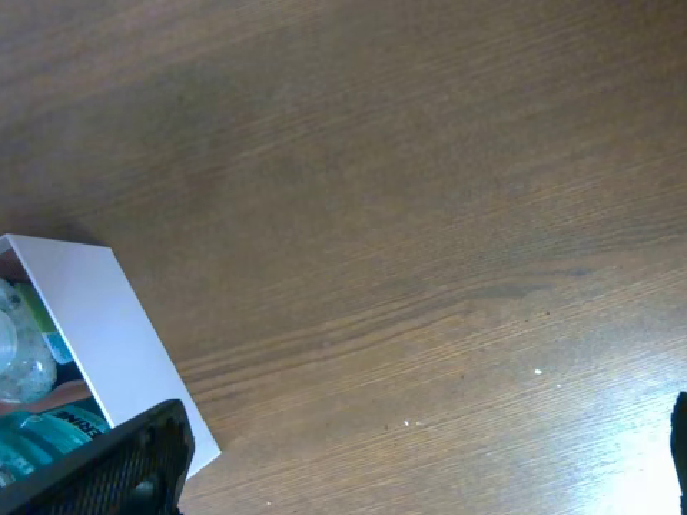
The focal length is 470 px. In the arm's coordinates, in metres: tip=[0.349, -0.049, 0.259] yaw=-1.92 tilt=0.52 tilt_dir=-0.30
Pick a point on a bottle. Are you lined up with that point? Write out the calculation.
Bottle: pixel (6, 356)
Where the gripper would land: (426, 333)
Gap right in the picture: about -0.233 m
Gap up in the picture: about -0.007 m
Picture right, in the arm's axes = (cos(yaw), sin(yaw)) = (cos(-1.92), sin(-1.92)) = (-0.342, -0.940)
Picture up, in the arm's axes = (-sin(yaw), cos(yaw)) = (0.940, -0.342)
Move = gap right * picture right + gap up * picture up = -0.233 * (-0.342, -0.940) + (-0.007) * (0.940, -0.342) = (0.073, 0.221) m
Goal = tip + move = (0.349, -0.049) + (0.073, 0.221) = (0.422, 0.172) m
Length of the move = sqrt(0.073^2 + 0.221^2) = 0.233 m
Lined up (within 0.02 m)? 0.233 >= 0.02, so no
